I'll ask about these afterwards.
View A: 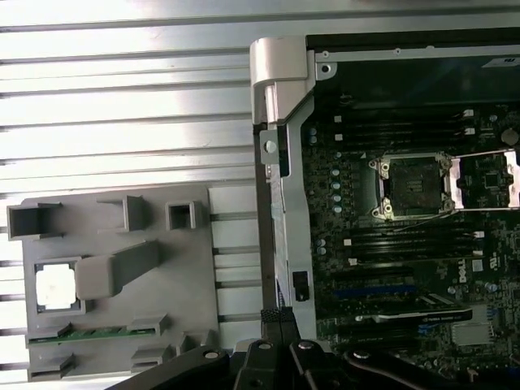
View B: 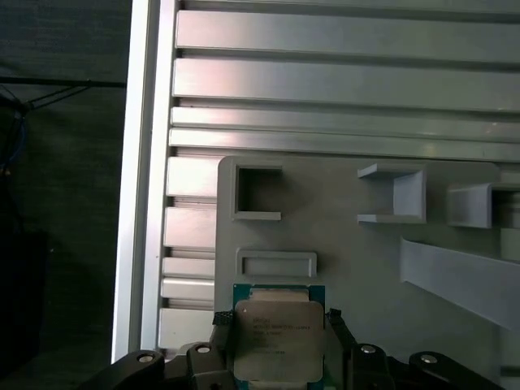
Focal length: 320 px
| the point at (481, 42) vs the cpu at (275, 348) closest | the cpu at (275, 348) |
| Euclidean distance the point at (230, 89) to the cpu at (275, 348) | 19.3 centimeters |
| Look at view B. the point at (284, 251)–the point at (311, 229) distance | 2.8 centimeters |
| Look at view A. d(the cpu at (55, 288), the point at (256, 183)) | 25.2 centimeters |
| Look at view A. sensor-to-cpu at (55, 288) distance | 35.4 centimeters |
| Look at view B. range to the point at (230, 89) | 25.7 centimeters |
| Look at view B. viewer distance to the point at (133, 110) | 25.7 centimeters |
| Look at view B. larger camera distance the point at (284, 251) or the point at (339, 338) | the point at (284, 251) |
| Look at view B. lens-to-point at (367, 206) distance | 24.6 centimeters |
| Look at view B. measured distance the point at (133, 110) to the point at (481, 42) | 28.4 centimeters |
